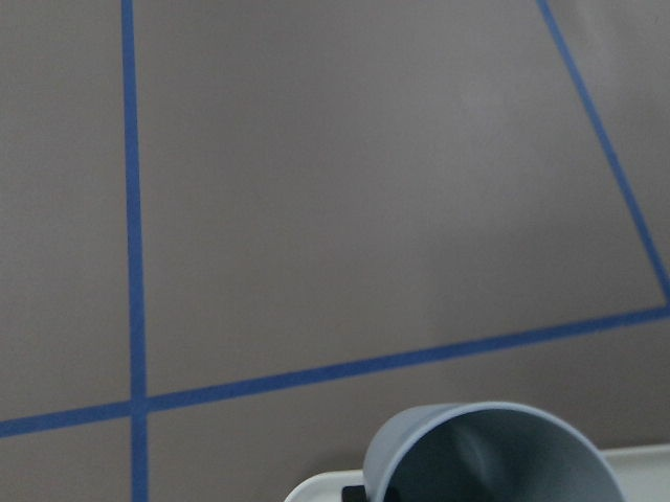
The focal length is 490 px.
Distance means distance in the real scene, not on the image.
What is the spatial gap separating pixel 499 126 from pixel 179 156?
27.5cm

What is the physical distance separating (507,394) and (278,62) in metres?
0.331

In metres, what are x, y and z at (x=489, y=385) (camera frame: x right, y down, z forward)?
(0.108, 0.093, 0.342)

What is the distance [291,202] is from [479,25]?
10.62 inches

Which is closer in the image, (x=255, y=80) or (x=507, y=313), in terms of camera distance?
(x=507, y=313)

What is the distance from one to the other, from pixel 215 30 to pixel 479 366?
1.192ft

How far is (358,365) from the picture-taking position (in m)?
0.337

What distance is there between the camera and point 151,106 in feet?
1.314

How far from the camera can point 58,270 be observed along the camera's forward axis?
1.117 ft

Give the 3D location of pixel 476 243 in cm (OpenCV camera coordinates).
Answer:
(11.1, -0.8, 38.4)

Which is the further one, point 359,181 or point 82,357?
point 359,181

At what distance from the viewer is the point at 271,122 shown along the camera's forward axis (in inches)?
16.02

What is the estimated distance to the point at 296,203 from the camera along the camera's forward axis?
38.1 centimetres

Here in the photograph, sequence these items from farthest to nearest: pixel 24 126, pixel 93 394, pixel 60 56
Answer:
pixel 60 56
pixel 24 126
pixel 93 394

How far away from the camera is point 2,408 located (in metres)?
0.303

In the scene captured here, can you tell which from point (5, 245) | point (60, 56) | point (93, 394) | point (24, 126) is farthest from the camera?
point (60, 56)

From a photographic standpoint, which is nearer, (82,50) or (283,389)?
(283,389)

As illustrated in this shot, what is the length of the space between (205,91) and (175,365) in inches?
9.03

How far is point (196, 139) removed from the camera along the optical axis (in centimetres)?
39.3

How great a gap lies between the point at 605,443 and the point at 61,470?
355 millimetres

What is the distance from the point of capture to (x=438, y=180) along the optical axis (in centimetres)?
40.3

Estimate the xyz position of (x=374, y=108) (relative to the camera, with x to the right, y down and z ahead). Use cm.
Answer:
(3.4, -12.7, 42.4)

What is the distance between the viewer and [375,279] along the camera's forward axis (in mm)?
363
